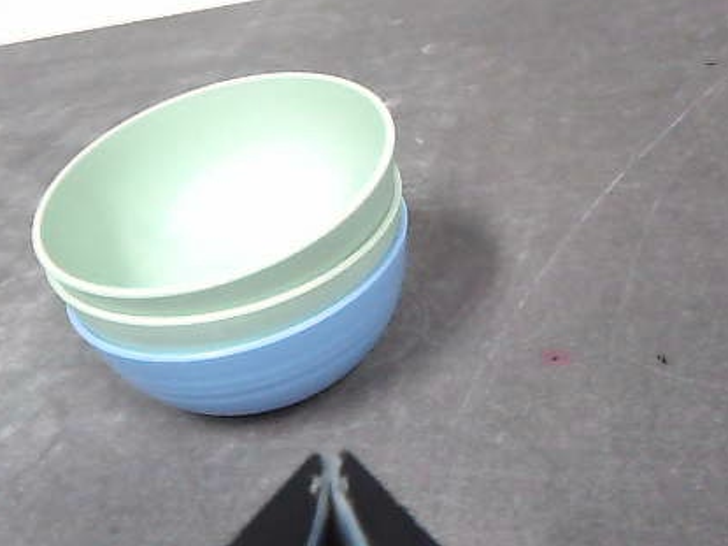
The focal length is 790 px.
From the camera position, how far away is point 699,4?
524mm

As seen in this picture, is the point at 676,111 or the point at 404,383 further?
the point at 676,111

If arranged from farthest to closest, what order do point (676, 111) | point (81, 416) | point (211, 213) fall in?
point (676, 111), point (211, 213), point (81, 416)

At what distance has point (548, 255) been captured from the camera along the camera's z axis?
350 millimetres

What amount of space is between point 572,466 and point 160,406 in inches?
6.48

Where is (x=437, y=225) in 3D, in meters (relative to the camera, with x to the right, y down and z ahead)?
(0.036, -0.023, 0.387)

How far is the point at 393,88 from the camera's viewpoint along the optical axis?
526 millimetres

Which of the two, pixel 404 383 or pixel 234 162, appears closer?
pixel 404 383

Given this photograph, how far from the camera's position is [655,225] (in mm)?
350

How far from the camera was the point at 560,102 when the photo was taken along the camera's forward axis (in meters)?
0.460

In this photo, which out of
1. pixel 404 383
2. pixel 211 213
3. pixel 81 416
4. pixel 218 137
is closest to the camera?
pixel 404 383

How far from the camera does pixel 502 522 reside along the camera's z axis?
0.245 meters

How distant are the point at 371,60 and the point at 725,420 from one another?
0.386 meters

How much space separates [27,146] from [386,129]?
404 millimetres

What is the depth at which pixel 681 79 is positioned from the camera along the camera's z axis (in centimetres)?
44.8

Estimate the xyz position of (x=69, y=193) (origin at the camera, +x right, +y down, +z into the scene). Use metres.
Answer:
(-0.114, -0.031, 0.304)

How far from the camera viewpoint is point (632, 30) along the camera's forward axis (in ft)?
1.687

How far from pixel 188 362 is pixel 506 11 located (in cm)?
43.2

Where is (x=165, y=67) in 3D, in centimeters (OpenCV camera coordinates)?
(-16.3, -16.8, 65.6)

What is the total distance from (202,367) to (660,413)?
0.503ft

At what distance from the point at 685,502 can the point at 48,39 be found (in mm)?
755

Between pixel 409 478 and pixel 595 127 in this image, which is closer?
pixel 409 478

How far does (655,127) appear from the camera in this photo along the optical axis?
0.414m
